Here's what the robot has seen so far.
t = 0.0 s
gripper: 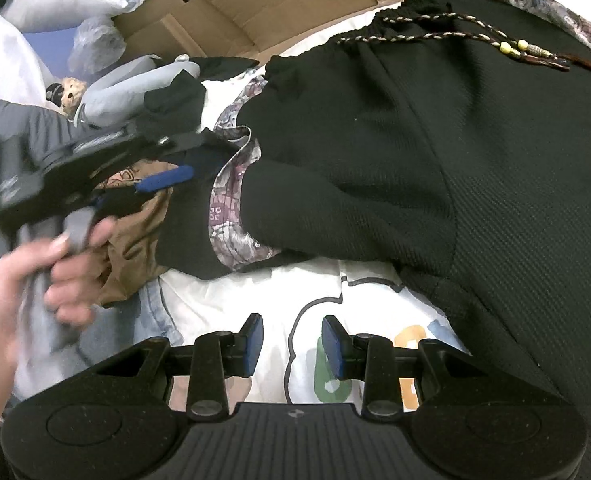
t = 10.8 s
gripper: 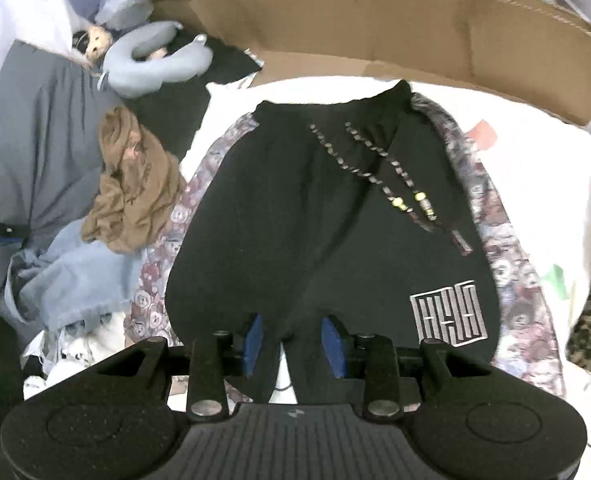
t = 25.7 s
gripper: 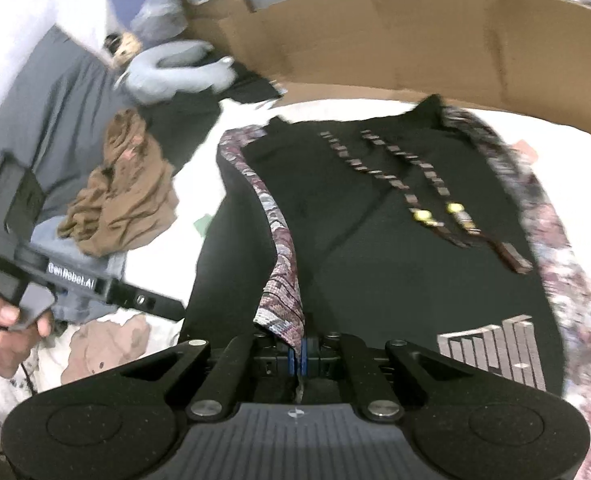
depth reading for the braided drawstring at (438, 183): 29.7 centimetres
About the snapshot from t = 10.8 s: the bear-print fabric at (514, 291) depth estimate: 30.0 centimetres
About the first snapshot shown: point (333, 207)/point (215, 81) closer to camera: Point (333, 207)
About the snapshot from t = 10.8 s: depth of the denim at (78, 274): 48.9 centimetres
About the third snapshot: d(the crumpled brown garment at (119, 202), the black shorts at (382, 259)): 42.6 centimetres
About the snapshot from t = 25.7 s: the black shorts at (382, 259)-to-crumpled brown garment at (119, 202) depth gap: 17.9 centimetres
